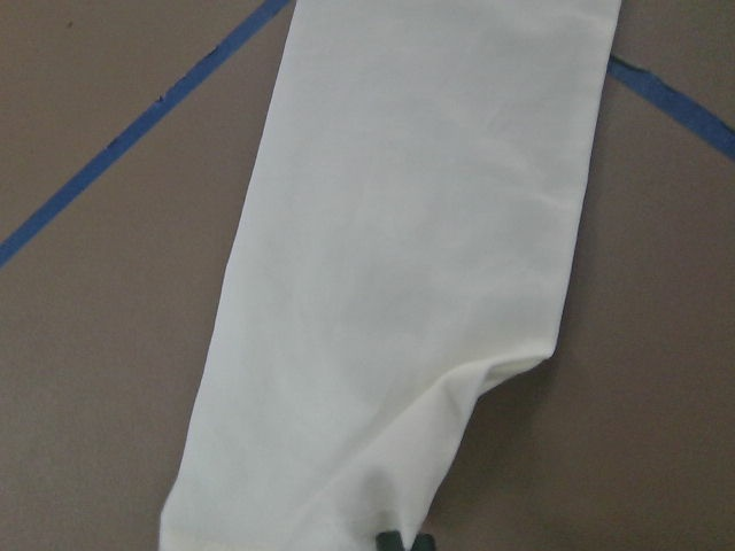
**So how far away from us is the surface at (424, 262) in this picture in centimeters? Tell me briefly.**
The surface at (424, 262) sits about 19.2 cm away.

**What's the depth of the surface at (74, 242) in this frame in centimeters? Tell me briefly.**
23.0 cm from the camera.

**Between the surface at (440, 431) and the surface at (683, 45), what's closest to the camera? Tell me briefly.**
That's the surface at (440, 431).

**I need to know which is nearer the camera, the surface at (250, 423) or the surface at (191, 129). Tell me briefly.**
The surface at (250, 423), I think.

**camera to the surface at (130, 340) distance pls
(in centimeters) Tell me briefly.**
Its depth is about 21.1 cm.

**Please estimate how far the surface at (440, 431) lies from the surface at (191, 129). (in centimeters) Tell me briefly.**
About 16.4 cm, straight-line.

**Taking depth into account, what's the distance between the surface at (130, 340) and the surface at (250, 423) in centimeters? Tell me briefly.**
That's roughly 6.2 cm.

